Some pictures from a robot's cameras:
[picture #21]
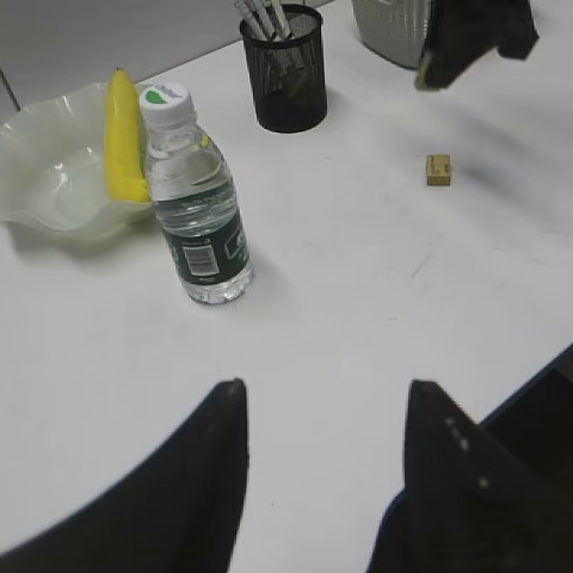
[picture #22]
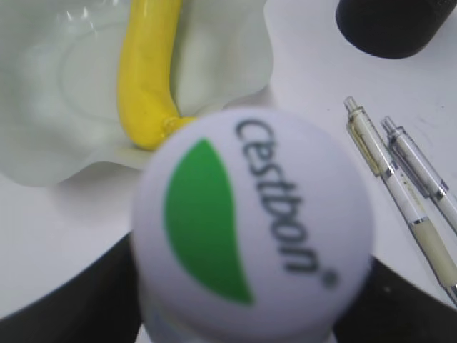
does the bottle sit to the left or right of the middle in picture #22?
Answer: Right
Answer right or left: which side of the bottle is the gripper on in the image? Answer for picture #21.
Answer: Right
